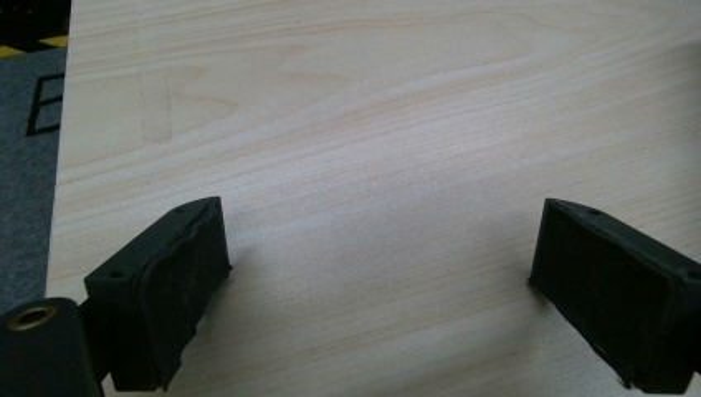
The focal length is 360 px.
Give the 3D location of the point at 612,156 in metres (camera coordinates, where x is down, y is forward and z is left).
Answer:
(-0.014, 0.119, -0.088)

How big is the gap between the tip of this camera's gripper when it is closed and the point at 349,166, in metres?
0.02

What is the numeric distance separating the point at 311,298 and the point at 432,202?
0.05 meters

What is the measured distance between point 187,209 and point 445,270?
69mm

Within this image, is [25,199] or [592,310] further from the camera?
[25,199]

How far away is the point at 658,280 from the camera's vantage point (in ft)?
0.19

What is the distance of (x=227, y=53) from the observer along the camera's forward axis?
14.0cm

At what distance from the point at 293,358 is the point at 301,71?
3.91 inches

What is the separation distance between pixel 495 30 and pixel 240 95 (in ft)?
0.35

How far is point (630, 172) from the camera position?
0.381 ft

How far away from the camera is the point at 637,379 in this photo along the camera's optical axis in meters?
0.06

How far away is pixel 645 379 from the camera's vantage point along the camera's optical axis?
0.06 m

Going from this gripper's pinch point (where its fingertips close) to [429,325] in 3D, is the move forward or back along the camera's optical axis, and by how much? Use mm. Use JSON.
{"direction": "back", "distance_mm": 19}

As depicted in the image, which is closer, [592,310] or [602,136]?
[592,310]

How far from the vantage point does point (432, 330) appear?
94 millimetres

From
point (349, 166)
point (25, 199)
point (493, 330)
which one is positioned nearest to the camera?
point (493, 330)

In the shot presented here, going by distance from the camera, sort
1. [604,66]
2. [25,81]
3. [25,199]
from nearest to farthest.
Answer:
[604,66] → [25,199] → [25,81]

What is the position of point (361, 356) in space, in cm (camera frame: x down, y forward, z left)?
(4.0, 9.1, -0.3)

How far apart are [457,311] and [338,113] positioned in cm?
7.5

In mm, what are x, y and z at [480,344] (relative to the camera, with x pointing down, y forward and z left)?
(38, 92, -33)

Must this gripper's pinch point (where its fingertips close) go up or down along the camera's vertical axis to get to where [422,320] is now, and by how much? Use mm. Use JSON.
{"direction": "down", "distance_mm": 25}

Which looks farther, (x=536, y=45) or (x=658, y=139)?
(x=536, y=45)

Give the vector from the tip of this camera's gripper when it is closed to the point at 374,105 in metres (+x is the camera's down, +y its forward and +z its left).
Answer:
(-0.041, 0.015, 0.001)

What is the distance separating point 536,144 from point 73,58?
176 mm

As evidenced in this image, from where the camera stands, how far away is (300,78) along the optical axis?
134 millimetres

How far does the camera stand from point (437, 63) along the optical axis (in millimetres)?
138

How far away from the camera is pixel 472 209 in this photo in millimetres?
110
